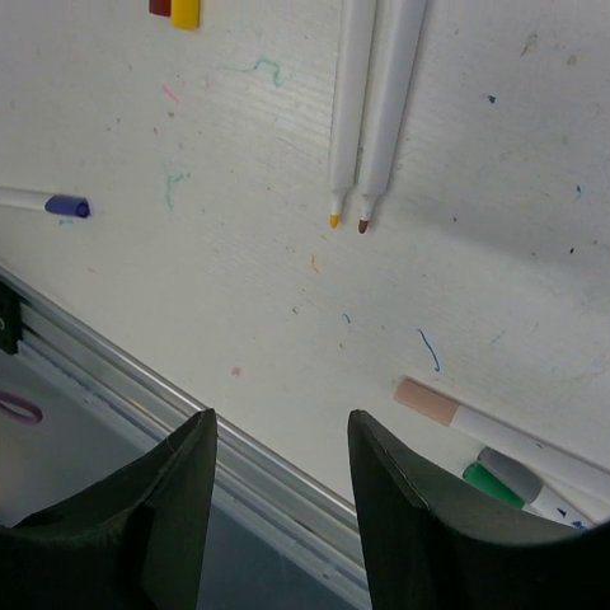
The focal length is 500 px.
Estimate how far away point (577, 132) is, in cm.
17.7
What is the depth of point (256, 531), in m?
0.390
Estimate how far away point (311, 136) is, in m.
0.230
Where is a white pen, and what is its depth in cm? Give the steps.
Location: (393, 79)
Endpoints: (371, 112), (402, 118)
Apparent size = sqrt((402 - 371)**2 + (118 - 112)**2) = 32 px
Actual size ~ 1.3 cm
Depth = focal length * actual size / apparent size = 500 * 1.3 / 32 = 20.3 cm
